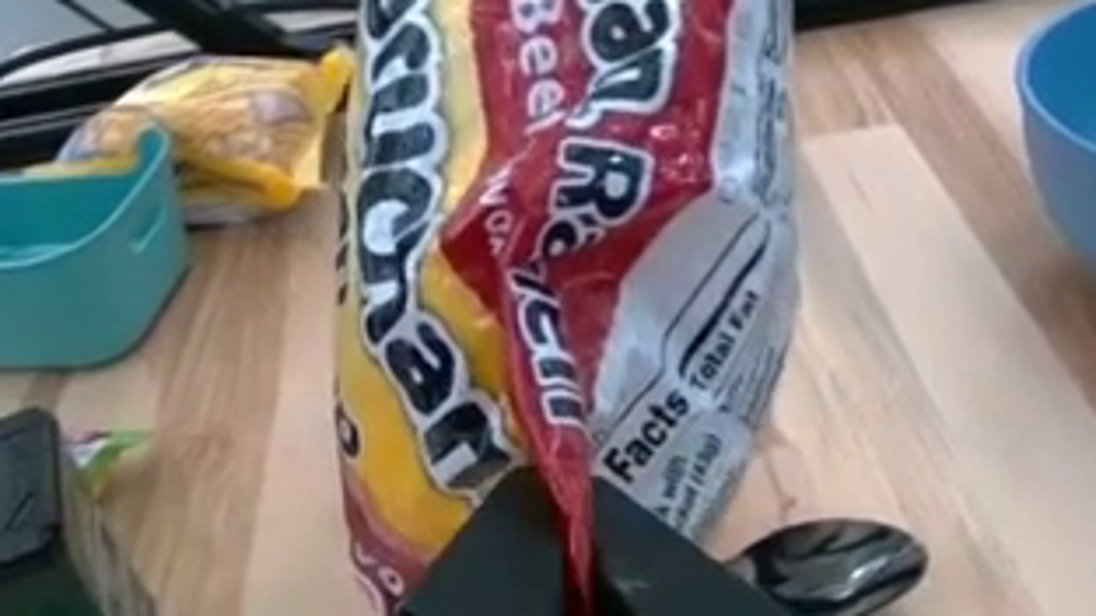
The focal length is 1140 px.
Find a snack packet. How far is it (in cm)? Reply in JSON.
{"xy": [239, 110], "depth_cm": 50.3}
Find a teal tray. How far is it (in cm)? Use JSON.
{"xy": [1, 271], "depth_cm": 42.1}
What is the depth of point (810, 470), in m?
0.348
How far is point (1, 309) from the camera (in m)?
0.438
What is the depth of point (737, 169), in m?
0.113
